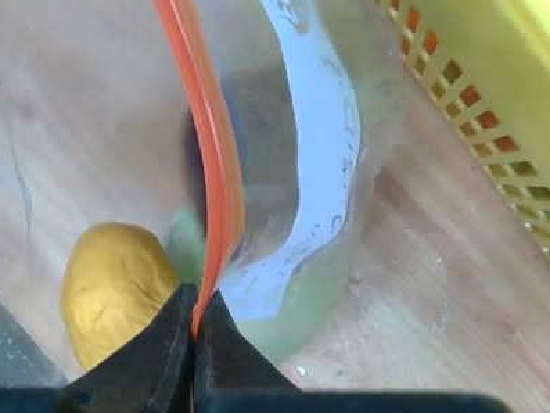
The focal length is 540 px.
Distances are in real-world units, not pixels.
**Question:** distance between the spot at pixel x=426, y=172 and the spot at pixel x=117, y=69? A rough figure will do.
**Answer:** 228 mm

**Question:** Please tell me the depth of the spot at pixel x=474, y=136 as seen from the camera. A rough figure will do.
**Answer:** 323 mm

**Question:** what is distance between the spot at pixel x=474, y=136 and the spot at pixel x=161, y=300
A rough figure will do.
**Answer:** 209 mm

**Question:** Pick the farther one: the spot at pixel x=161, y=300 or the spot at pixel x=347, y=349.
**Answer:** the spot at pixel x=347, y=349

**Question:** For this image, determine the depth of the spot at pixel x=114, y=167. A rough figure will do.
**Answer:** 384 mm

